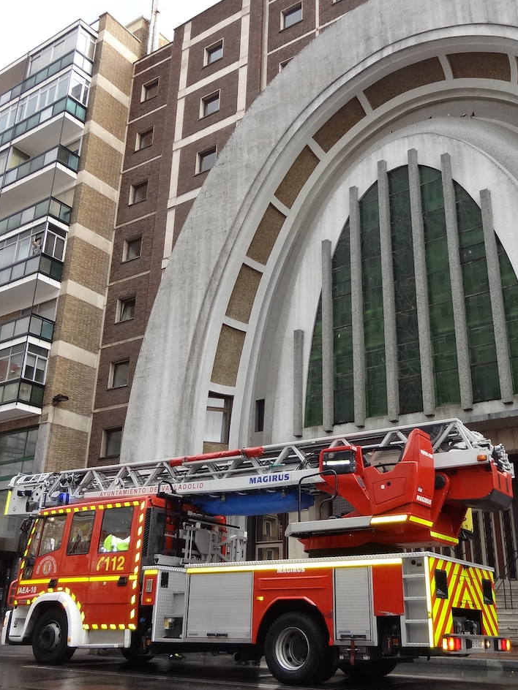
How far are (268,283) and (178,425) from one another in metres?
6.76

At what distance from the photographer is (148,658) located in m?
14.9

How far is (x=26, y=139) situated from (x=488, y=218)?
1043 inches

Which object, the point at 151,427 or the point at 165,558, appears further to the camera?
the point at 151,427

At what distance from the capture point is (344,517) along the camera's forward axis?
36.6 ft

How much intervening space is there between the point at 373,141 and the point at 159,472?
1876 centimetres

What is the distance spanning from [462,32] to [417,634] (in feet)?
71.1

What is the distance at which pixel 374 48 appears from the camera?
26.5 m

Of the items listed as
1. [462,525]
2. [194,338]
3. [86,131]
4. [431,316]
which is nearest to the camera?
[462,525]

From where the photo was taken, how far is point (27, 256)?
33.9 meters

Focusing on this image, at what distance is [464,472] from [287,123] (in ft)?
66.8

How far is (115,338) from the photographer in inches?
1290

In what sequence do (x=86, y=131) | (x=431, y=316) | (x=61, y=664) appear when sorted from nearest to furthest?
(x=61, y=664)
(x=431, y=316)
(x=86, y=131)

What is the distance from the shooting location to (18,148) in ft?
129

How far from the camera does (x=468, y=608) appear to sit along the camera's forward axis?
34.3 feet

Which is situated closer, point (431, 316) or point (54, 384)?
point (431, 316)

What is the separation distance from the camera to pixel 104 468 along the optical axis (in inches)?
628

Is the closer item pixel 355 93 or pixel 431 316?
pixel 431 316

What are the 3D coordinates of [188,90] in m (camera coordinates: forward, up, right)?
(34.84, 12.73, -3.51)

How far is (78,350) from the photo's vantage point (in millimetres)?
32603

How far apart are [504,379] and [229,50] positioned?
2214cm

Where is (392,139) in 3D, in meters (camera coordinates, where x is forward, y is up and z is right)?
(26.18, 7.79, 5.07)

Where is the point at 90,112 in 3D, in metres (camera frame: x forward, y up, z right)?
(36.95, 12.25, -8.83)
